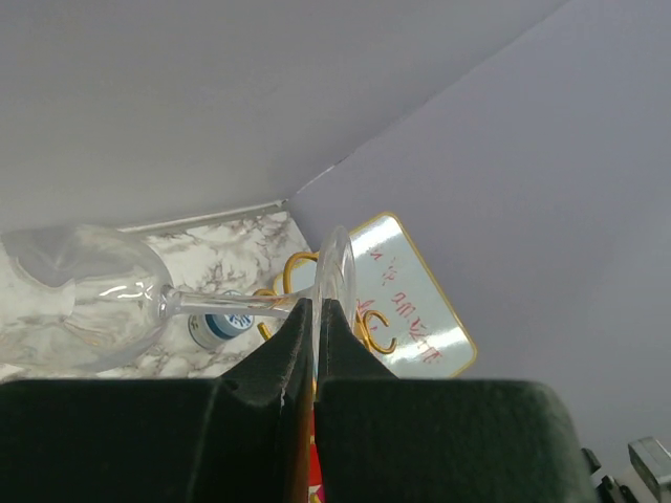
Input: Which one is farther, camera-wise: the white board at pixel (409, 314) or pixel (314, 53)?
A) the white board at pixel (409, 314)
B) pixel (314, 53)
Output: A)
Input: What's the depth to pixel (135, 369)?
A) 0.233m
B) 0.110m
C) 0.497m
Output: C)
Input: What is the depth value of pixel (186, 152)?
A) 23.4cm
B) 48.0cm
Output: B)
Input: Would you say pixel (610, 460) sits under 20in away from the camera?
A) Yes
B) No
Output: B)
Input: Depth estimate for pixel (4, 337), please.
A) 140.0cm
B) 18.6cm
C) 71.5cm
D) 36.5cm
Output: D)
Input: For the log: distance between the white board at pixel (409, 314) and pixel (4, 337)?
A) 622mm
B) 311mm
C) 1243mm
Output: A)
